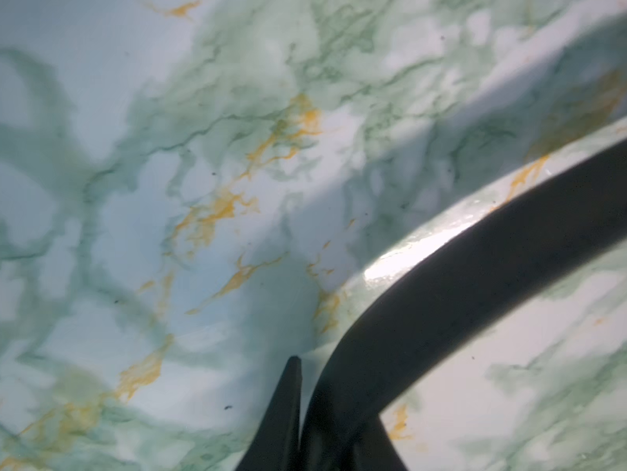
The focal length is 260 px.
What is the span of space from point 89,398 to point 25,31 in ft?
0.393

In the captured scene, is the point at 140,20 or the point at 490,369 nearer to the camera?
the point at 140,20

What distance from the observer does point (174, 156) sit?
81 millimetres

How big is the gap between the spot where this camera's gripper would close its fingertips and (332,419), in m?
0.030

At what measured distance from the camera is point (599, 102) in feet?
0.278

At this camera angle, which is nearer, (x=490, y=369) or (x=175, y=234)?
(x=175, y=234)

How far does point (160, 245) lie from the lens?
0.091m

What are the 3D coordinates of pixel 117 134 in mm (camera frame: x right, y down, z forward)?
(-59, -29, 78)

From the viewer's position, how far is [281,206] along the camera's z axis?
3.51 inches

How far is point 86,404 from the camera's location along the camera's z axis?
111 mm

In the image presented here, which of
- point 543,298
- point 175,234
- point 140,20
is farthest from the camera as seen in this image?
point 543,298

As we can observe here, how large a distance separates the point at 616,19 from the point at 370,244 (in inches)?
3.93

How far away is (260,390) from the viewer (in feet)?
0.377

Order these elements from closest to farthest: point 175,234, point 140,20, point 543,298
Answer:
point 140,20 → point 175,234 → point 543,298

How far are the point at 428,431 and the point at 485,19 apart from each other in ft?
0.518

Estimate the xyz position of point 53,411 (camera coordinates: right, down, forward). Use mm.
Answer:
(-105, 66, 111)

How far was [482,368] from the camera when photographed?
0.393ft

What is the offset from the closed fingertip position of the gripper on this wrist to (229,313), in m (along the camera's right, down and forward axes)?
(-0.032, -0.018, 0.004)

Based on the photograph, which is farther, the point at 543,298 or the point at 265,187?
the point at 543,298

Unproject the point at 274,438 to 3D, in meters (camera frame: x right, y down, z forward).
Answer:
(-0.009, 0.043, 0.063)

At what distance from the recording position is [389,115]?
82mm

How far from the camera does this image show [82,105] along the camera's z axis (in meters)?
0.075

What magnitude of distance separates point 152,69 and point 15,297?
0.089m

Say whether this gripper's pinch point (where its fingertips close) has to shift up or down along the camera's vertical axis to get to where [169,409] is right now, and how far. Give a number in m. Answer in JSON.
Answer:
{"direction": "down", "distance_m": 0.023}

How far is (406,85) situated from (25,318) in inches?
5.91

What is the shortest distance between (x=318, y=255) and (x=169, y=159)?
0.187ft

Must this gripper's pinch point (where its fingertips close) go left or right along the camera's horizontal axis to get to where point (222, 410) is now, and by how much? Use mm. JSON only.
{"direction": "left", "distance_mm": 40}
